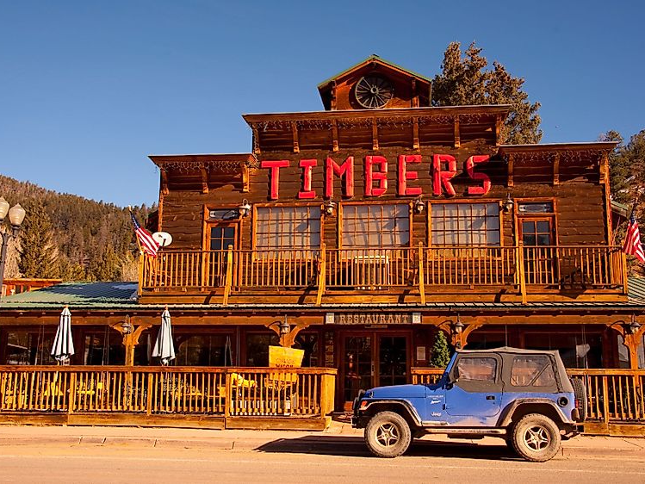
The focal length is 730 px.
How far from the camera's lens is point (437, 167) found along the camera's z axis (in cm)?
1973

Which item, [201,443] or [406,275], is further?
[406,275]

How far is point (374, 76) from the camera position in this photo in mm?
21007

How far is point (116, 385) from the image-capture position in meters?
18.3

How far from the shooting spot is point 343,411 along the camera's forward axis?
18.9 metres

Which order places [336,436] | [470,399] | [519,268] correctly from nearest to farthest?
[470,399] < [336,436] < [519,268]

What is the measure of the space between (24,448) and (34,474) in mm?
3675

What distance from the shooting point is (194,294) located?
61.5 feet

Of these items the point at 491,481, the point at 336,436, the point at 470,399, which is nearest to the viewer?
the point at 491,481

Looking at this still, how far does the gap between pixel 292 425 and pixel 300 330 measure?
420cm

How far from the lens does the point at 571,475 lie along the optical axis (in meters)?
9.96

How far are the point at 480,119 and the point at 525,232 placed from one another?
3.26 metres

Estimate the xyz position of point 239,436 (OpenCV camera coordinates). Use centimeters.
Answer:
(-157, 369, 1393)

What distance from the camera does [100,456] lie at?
465 inches

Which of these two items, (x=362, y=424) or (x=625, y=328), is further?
(x=625, y=328)

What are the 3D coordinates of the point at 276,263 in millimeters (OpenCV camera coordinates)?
(-1218, 563, 19570)

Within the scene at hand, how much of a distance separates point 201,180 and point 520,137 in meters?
28.1

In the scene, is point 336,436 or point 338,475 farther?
point 336,436

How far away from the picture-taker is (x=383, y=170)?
65.6ft

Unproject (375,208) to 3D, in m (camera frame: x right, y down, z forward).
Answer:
(1.42, -0.90, 19.85)

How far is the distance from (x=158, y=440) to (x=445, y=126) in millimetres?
11256

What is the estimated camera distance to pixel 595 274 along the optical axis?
1771 centimetres

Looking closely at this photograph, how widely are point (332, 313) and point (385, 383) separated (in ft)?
10.3
